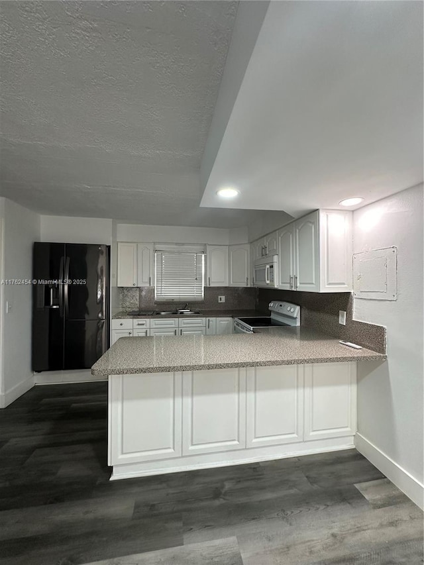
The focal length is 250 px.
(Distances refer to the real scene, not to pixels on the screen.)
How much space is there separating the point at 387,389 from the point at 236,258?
2.94 metres

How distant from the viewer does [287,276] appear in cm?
278

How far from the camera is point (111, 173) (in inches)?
80.7

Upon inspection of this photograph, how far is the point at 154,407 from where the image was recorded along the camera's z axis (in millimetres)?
1847

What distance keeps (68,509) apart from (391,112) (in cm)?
269

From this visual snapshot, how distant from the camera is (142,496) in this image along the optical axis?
166 cm

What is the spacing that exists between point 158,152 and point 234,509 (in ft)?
7.83

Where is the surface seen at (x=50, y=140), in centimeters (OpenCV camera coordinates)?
(-102, -90, 156)

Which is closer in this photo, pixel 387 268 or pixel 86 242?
pixel 387 268

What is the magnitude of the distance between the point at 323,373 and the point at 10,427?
3040 millimetres

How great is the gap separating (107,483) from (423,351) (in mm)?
2340

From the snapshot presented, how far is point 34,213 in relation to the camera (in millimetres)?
3369

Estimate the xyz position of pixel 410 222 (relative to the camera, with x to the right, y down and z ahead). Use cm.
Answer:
(135, -41, 168)

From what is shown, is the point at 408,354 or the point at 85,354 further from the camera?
the point at 85,354

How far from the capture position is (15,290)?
3.03 m

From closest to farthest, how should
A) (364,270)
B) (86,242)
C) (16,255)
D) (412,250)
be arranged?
(412,250), (364,270), (16,255), (86,242)

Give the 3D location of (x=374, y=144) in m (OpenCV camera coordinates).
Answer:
(0.76, -0.64, 1.15)

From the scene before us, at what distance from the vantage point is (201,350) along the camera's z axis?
1987 millimetres

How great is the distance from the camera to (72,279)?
338 centimetres

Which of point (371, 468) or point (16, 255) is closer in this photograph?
point (371, 468)

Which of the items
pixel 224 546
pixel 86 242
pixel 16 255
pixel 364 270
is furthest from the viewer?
pixel 86 242

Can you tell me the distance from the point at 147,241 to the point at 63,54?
10.6 ft

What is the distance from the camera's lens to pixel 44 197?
2.74 meters
